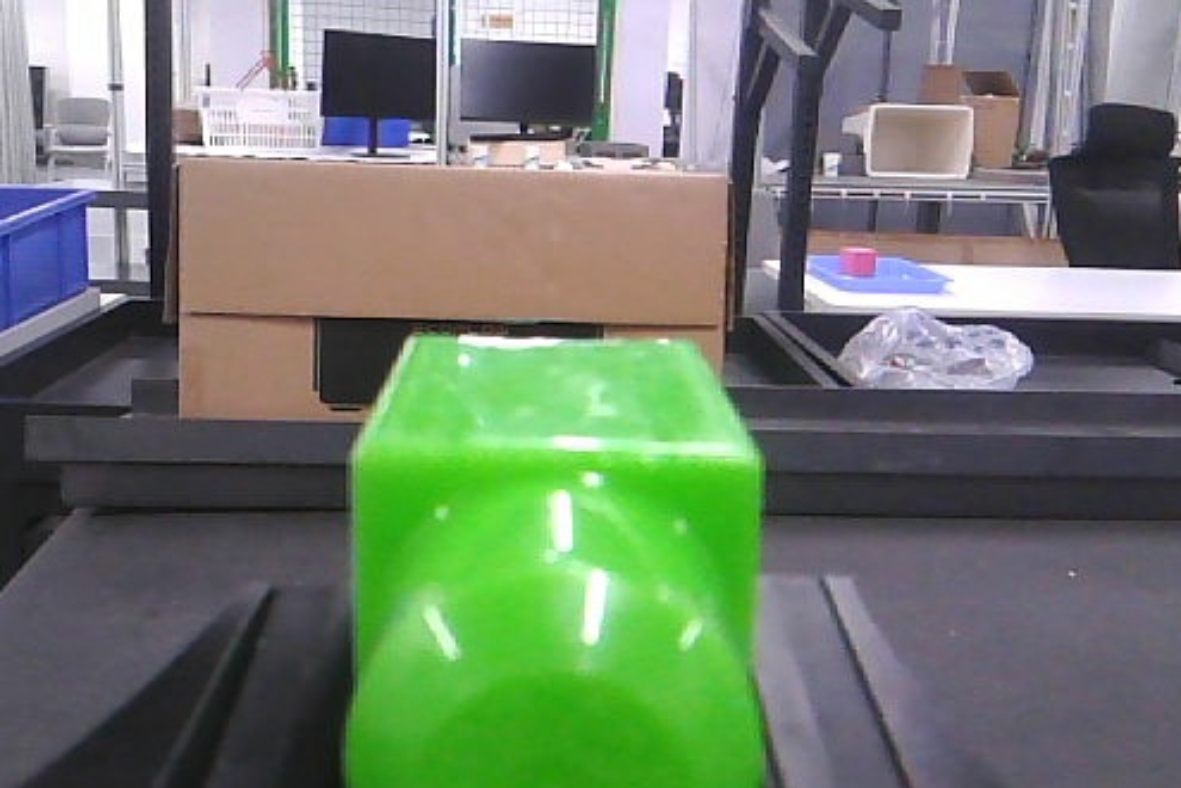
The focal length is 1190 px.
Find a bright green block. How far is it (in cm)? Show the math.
Position in the image: (557, 758)
Edge pixels: (356, 642), (750, 642)
Apparent span = 750 − 356 = 394 px
Physical span ≈ 2.8 cm
Distance = focal length × physical span ÷ apparent span = 1190 × 2.8 ÷ 394 = 8.5 cm
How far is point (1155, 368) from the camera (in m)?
2.019
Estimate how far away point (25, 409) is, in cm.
131.9
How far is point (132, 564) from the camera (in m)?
0.913
